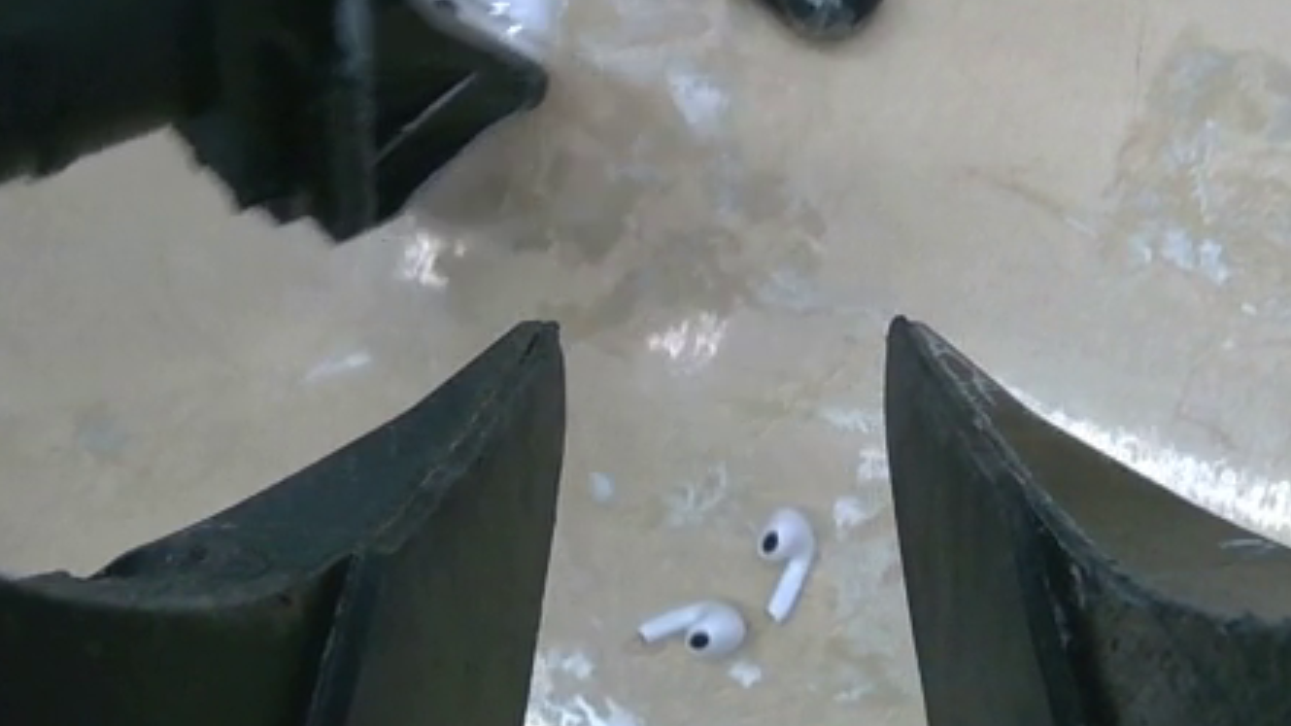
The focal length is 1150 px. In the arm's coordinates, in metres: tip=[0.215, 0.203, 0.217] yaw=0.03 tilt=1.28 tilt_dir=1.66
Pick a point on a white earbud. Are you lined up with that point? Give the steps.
White earbud: at (788, 543)
Going straight down, the gripper lands at: (876, 540)
Error right in the picture ≈ -0.024 m
Error up in the picture ≈ -0.001 m
Picture right, in the arm's axes = (cos(yaw), sin(yaw)) = (cos(0.03), sin(0.03)) = (1.000, 0.030)
Picture up, in the arm's axes = (-sin(yaw), cos(yaw)) = (-0.030, 1.000)
Move = error right × picture right + error up × picture up = -0.024 × (1.000, 0.030) + (-0.001) × (-0.030, 1.000) = (-0.024, -0.002) m
Target = tip + move = (0.215, 0.203) + (-0.024, -0.002) = (0.191, 0.201) m
Length of the move = √((-0.024)² + (-0.002)²) = 0.024 m
Lined up (within 0.02 m)? 0.024 ≥ 0.02, so no
